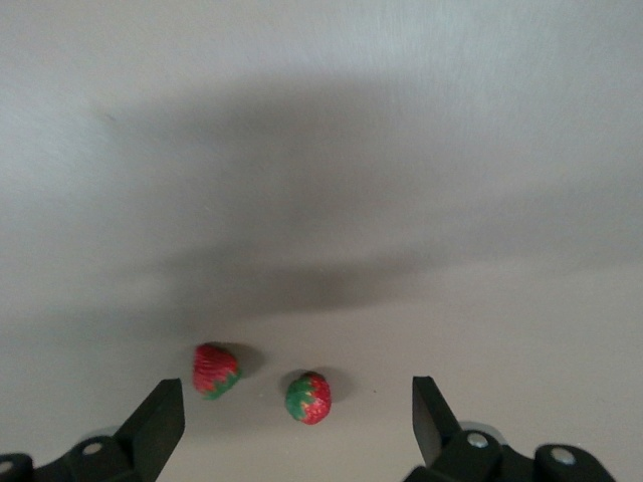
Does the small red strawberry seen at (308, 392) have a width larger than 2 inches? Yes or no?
no
